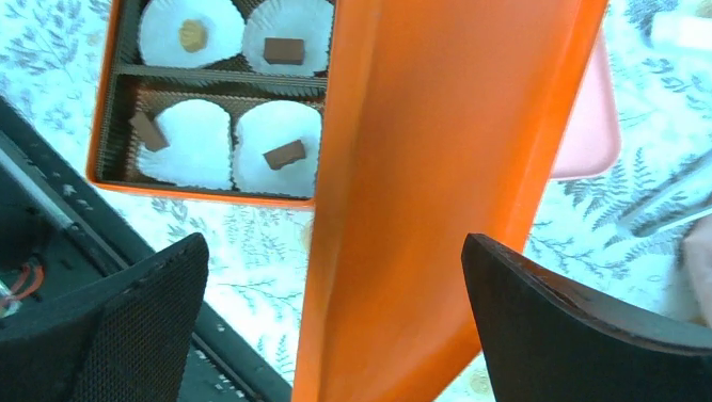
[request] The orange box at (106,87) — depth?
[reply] 38.7 centimeters.
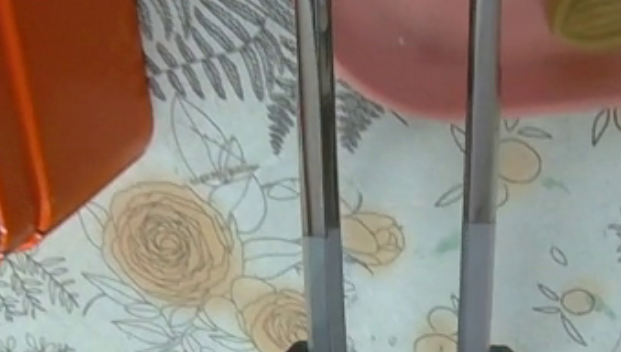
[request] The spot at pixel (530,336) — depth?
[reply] 20.8 centimeters.
